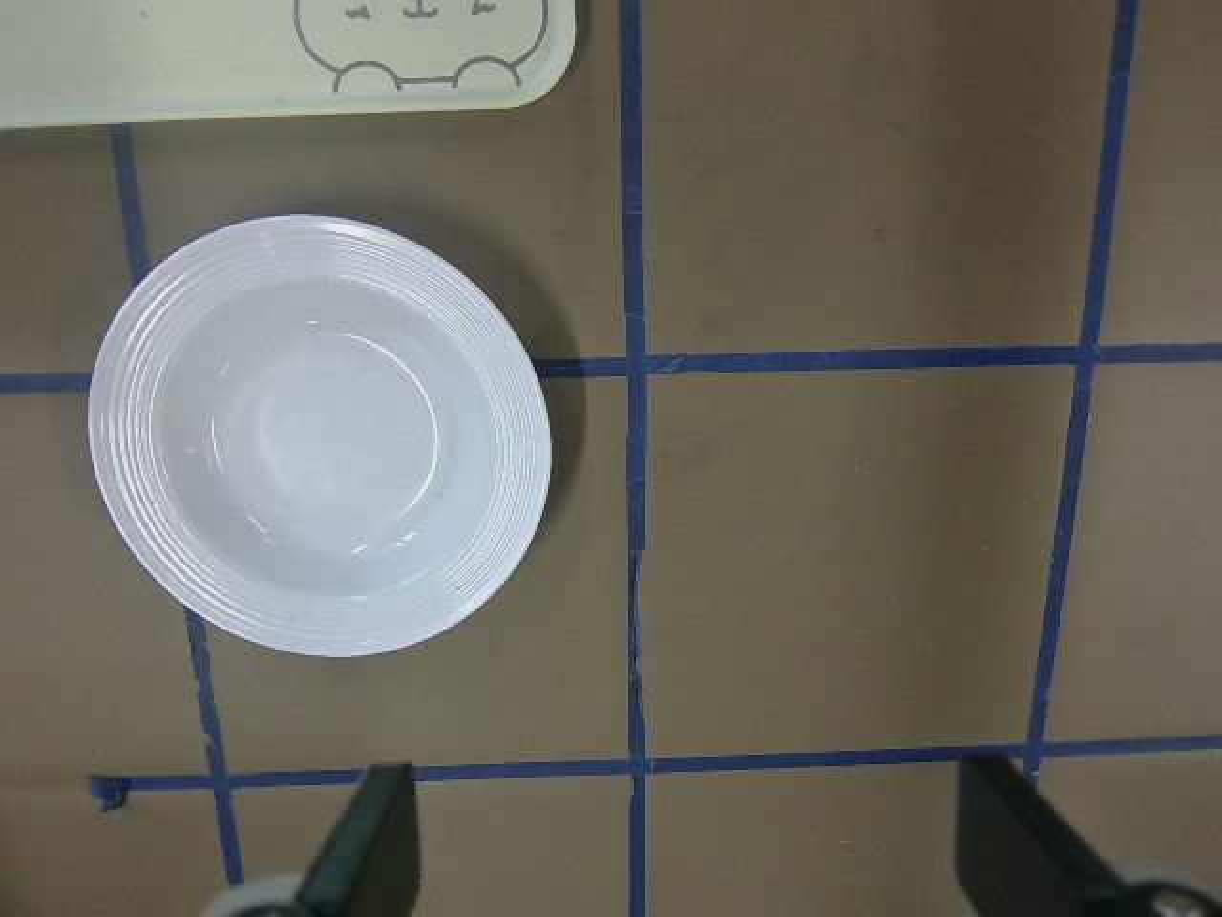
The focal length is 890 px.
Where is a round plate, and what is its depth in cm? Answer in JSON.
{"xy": [319, 440], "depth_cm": 45.9}
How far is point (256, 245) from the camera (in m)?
0.406
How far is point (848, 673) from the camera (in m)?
0.517
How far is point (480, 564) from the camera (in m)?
0.460
